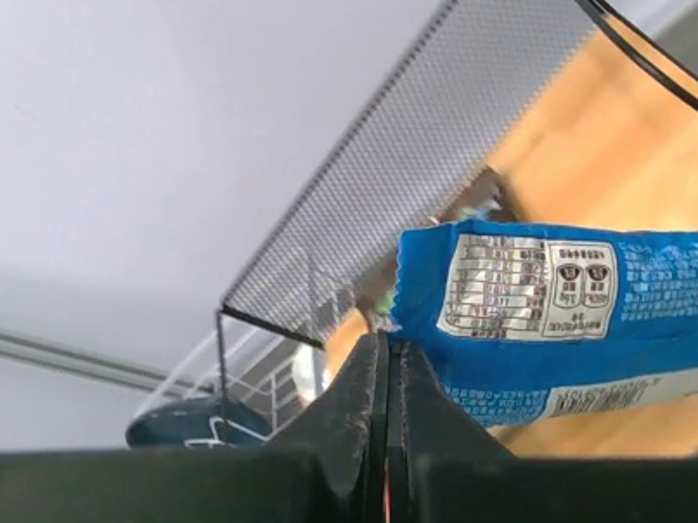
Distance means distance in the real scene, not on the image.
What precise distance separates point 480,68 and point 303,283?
179 millimetres

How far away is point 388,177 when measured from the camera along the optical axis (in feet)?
1.357

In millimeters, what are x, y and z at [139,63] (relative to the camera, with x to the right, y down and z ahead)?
(-180, -171, 604)

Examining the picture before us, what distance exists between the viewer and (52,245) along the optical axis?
2.591 feet

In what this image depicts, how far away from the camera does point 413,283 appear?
0.137 m

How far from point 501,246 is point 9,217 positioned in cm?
72.9

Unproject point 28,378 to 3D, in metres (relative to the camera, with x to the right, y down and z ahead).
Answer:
(-0.421, 0.155, 0.924)

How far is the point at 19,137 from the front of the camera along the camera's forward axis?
666 mm

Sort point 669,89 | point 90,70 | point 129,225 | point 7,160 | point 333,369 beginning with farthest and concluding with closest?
point 129,225, point 7,160, point 90,70, point 333,369, point 669,89

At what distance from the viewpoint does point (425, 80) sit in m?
0.375

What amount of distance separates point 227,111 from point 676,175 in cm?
44.9

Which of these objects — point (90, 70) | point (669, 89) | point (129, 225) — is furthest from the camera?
point (129, 225)

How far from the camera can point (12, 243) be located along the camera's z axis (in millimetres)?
785

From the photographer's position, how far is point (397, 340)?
139 millimetres

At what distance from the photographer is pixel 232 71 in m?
0.613

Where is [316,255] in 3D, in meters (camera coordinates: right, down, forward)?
(-0.020, -0.004, 0.442)

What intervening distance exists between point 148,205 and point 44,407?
1.170 feet

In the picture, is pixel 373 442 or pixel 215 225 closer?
pixel 373 442

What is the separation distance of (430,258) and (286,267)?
0.312 metres

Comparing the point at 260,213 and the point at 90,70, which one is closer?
the point at 90,70

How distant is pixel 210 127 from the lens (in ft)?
2.169

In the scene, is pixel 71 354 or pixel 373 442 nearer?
pixel 373 442

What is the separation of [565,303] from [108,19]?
0.533 m
